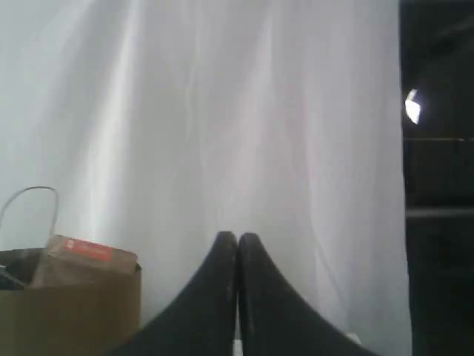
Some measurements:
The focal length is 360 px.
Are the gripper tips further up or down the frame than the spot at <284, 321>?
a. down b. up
b
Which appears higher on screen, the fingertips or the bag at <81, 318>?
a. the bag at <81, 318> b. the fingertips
b
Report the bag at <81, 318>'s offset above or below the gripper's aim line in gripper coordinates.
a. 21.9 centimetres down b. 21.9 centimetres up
a
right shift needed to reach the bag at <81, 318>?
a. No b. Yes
a
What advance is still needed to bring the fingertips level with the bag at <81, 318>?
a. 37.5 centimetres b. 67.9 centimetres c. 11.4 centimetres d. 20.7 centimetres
d
